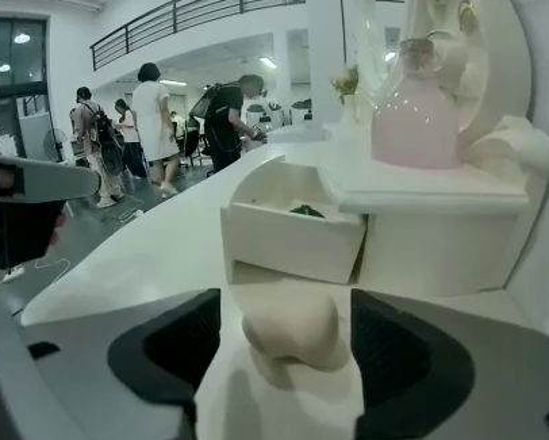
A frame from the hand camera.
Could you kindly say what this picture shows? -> A gripper with dark fingertips is around a beige rounded object on a white table, near an open drawer and a pink bottle, with several people in the room behind.
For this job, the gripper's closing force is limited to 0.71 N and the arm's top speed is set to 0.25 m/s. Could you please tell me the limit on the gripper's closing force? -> The gripper's closing force is limited to 0.71 N.
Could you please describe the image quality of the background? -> Slightly blurry and soft.
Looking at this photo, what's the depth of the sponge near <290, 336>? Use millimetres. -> 99 mm
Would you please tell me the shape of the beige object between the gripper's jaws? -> It has a rounded, lumpy shape, a bit like an egg.
